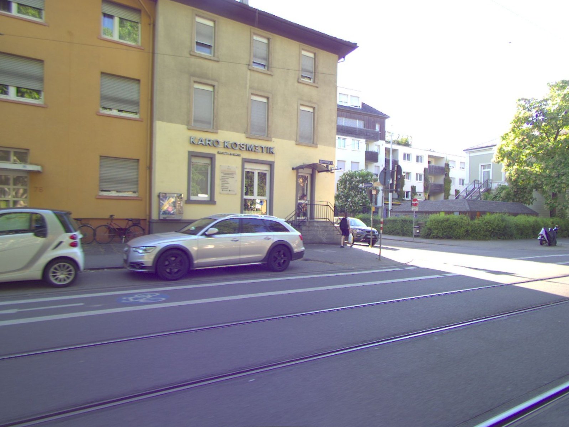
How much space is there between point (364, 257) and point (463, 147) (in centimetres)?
3898

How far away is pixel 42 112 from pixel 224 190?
7.13 metres

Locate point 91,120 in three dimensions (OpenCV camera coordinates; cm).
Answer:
(-738, -341, 1332)

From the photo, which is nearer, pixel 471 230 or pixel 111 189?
pixel 111 189

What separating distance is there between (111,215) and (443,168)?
187 feet

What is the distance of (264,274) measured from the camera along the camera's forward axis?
29.3 feet

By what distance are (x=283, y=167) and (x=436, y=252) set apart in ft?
25.7

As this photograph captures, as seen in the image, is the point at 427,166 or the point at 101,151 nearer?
the point at 101,151

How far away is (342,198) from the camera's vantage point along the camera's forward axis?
3878 cm

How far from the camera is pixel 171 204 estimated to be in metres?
13.9

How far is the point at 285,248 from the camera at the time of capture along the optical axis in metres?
9.68

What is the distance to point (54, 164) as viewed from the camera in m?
12.7

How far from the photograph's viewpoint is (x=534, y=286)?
7.73 m

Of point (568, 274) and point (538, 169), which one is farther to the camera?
point (538, 169)

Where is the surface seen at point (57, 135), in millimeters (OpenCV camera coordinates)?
(-8322, -2750, 12789)

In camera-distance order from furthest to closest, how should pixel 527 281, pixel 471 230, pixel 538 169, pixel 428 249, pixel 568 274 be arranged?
pixel 538 169 → pixel 471 230 → pixel 428 249 → pixel 568 274 → pixel 527 281

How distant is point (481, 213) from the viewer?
1026 inches

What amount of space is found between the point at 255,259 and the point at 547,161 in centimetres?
3254

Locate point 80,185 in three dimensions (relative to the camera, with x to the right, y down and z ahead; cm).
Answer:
(-772, -103, 1316)

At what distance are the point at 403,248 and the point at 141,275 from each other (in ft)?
42.3

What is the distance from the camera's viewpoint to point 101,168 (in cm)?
1369

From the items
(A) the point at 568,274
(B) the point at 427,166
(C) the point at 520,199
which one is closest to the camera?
(A) the point at 568,274

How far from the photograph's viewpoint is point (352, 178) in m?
37.9
